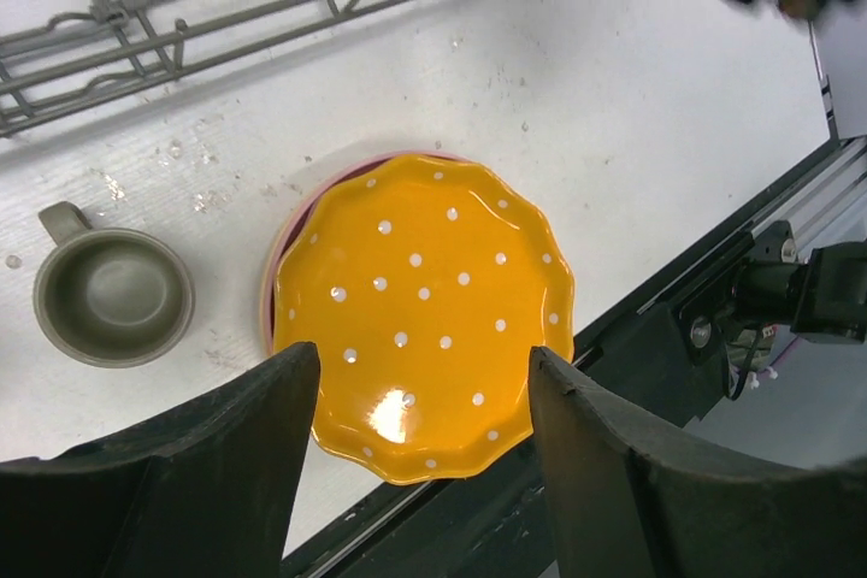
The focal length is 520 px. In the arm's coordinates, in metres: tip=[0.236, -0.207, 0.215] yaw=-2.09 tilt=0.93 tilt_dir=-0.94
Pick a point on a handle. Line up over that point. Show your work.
Handle: pixel (62, 217)
Where the gripper would land: (296, 308)
Error right in the image: about -0.108 m
Error up in the image: about 0.046 m
Image right, in the arm's axes = (cos(yaw), sin(yaw)) = (cos(-2.09), sin(-2.09)) = (-0.496, -0.868)
Image up, in the arm's axes = (-sin(yaw), cos(yaw)) = (0.868, -0.496)
Move = error right * image right + error up * image up = -0.108 * (-0.496, -0.868) + 0.046 * (0.868, -0.496) = (0.093, 0.071) m
Goal = tip + move = (0.236, -0.207) + (0.093, 0.071) = (0.329, -0.136) m
Length of the move = sqrt(0.093^2 + 0.071^2) = 0.117 m
Lined up already (within 0.02 m)? 0.117 >= 0.02, so no
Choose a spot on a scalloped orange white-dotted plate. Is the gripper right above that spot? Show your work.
Scalloped orange white-dotted plate: pixel (423, 288)
Where the gripper would land: (296, 308)
Error right in the image: about 0.077 m
Error up in the image: about 0.010 m
Image right, in the arm's axes = (cos(yaw), sin(yaw)) = (cos(-2.09), sin(-2.09)) = (-0.496, -0.868)
Image up, in the arm's axes = (-sin(yaw), cos(yaw)) = (0.868, -0.496)
Move = error right * image right + error up * image up = 0.077 * (-0.496, -0.868) + 0.010 * (0.868, -0.496) = (-0.030, -0.072) m
Goal = tip + move = (0.236, -0.207) + (-0.030, -0.072) = (0.206, -0.279) m
Length of the move = sqrt((-0.030)^2 + (-0.072)^2) = 0.078 m
Lined up (within 0.02 m)? 0.078 >= 0.02, so no
